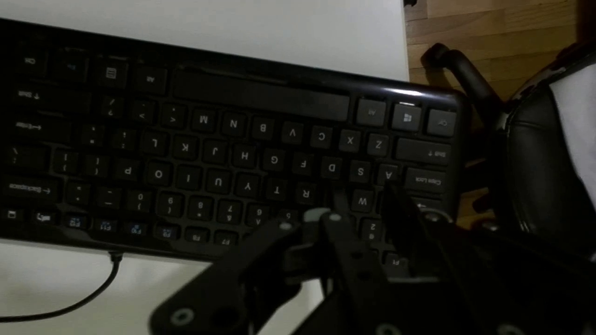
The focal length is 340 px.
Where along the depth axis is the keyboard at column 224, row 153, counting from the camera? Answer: Close to 21.8 cm.
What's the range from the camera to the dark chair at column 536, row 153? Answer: 53.2 cm, roughly.
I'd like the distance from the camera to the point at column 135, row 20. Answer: Looks like 22.2 cm.
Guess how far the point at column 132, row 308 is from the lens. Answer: 24.5 cm, roughly.
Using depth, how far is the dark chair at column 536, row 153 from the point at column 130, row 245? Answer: ~57.3 cm
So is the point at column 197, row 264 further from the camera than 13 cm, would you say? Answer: yes
